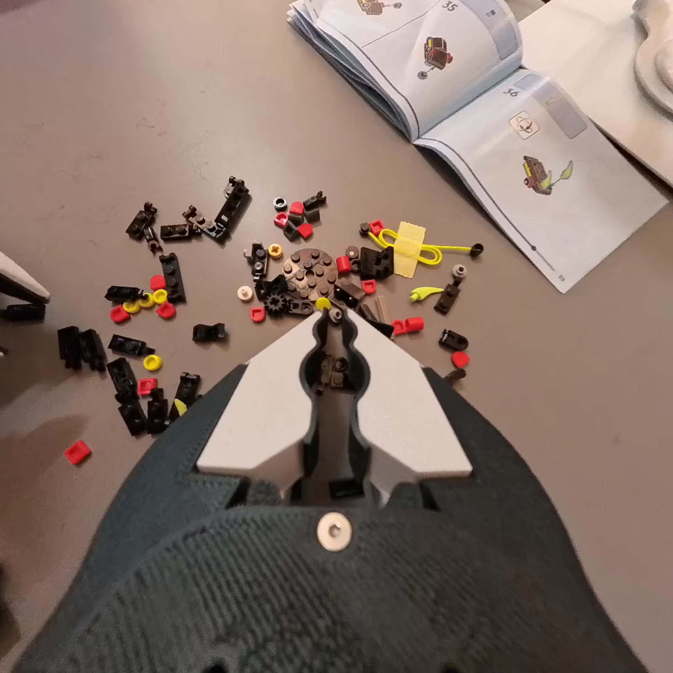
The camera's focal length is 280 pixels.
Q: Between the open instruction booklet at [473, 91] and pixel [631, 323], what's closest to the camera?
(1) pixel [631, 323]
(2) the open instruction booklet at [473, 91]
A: 1
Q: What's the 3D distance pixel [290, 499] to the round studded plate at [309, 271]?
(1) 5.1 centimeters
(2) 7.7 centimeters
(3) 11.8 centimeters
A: 3
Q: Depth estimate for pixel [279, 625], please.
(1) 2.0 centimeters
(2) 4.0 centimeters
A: 2
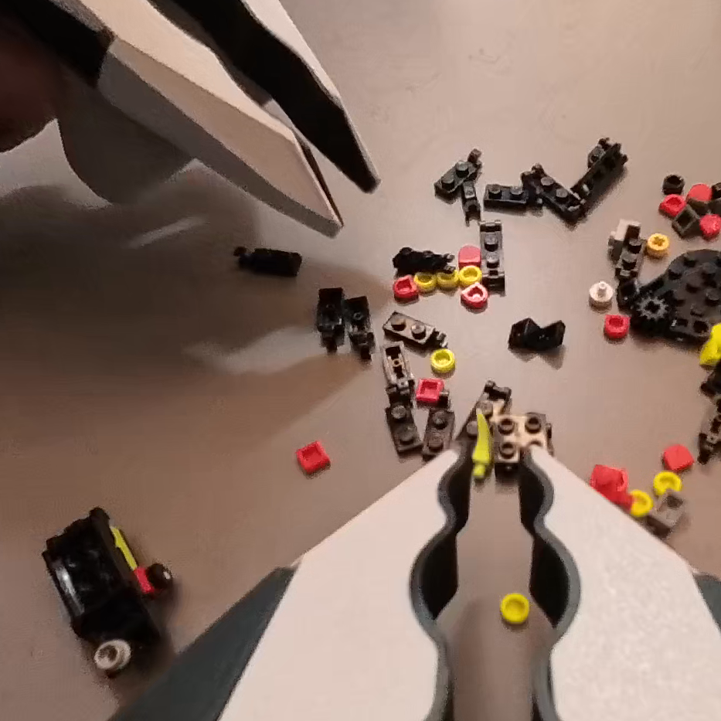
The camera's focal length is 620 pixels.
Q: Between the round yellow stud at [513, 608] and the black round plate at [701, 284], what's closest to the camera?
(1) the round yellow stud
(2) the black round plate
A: 1
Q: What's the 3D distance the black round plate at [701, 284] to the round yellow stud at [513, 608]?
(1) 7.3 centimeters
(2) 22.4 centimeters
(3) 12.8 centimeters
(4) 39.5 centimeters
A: 3
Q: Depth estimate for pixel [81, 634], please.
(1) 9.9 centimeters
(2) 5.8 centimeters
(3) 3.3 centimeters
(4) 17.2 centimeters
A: 4
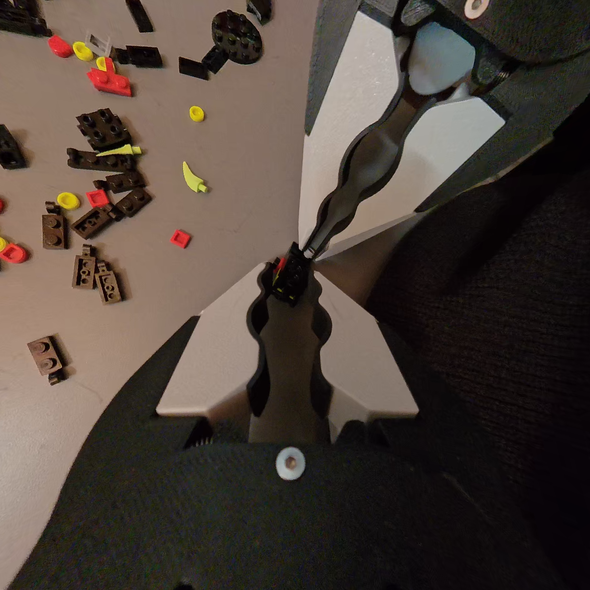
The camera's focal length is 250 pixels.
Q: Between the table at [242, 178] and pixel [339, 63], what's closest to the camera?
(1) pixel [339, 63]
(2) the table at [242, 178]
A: 1
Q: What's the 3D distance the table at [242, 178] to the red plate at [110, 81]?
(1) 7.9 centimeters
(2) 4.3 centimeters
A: 1
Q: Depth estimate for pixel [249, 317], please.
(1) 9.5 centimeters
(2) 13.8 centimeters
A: 1
